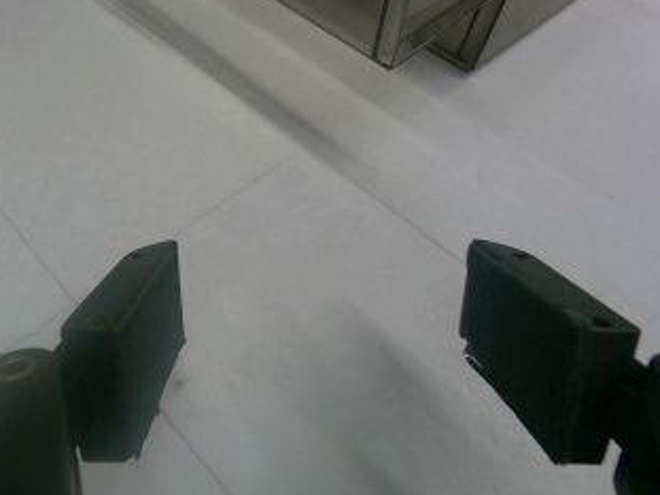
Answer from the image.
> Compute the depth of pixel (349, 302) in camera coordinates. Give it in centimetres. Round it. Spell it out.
Fourteen centimetres
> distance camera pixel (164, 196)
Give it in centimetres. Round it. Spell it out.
Fifteen centimetres
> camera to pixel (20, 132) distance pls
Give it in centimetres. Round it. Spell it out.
Fifteen centimetres
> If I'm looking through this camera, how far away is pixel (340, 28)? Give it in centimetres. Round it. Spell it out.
Fourteen centimetres
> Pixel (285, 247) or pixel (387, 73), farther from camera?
Pixel (387, 73)
